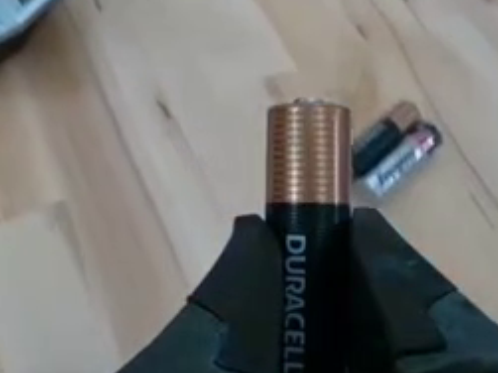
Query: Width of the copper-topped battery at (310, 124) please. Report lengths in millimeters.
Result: 13 mm.
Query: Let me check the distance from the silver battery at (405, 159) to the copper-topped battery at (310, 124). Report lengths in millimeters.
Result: 198 mm.
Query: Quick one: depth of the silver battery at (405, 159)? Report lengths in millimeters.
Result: 289 mm.
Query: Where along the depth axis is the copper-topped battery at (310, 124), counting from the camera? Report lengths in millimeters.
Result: 104 mm.
